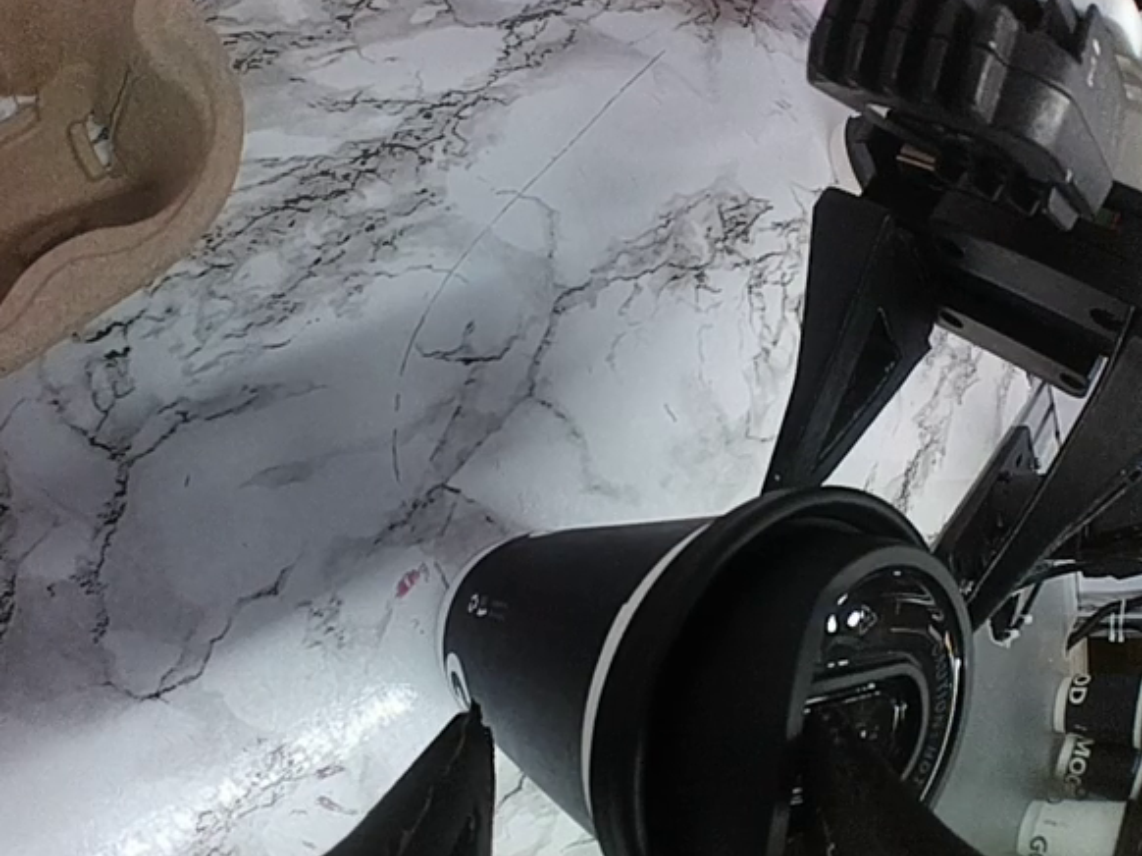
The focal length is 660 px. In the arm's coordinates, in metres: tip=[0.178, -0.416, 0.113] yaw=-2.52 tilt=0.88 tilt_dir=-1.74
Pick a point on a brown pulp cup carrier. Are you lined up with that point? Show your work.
Brown pulp cup carrier: pixel (120, 91)
Going straight down, the gripper lands at: (646, 744)
Offset right in the picture: about -0.095 m
Offset up in the picture: about 0.133 m
Picture right, in the arm's axes = (cos(yaw), sin(yaw)) = (cos(-2.52), sin(-2.52)) = (-0.813, -0.582)
Picture up, in the arm's axes = (-sin(yaw), cos(yaw)) = (0.582, -0.813)
Move = offset right * picture right + offset up * picture up = -0.095 * (-0.813, -0.582) + 0.133 * (0.582, -0.813) = (0.155, -0.053) m
Goal = tip + move = (0.178, -0.416) + (0.155, -0.053) = (0.333, -0.469) m
Distance to move = sqrt(0.155^2 + (-0.053)^2) = 0.164 m
Lined up (within 0.02 m)? 0.164 >= 0.02, so no
